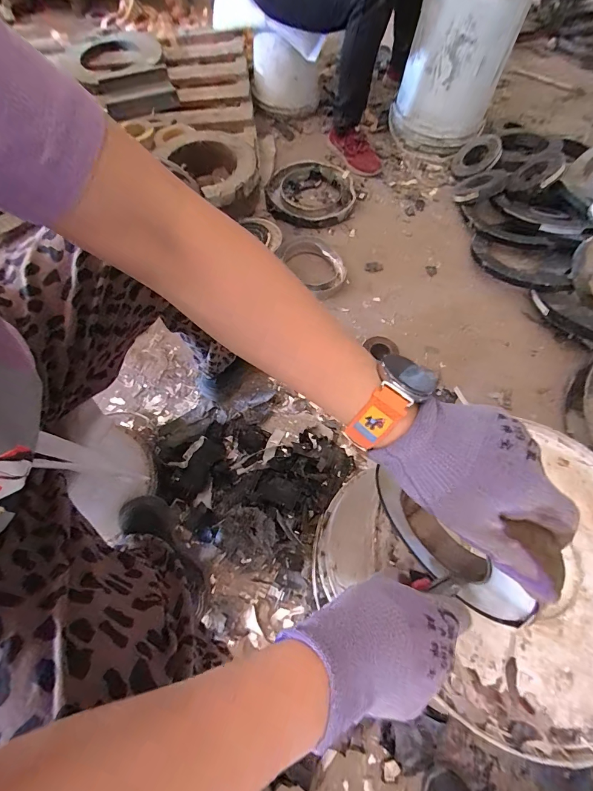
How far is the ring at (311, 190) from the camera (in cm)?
107.1
